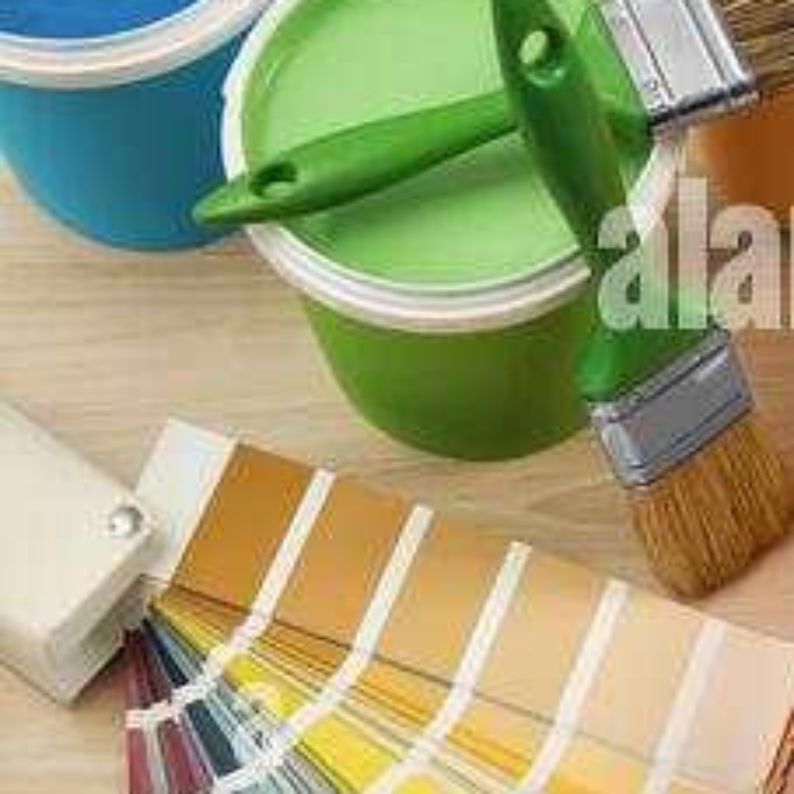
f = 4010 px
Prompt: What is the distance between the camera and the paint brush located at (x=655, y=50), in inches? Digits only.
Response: 43.8

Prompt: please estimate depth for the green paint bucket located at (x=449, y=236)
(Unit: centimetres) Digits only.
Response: 111.9

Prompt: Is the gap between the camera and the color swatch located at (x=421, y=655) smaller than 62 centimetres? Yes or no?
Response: no

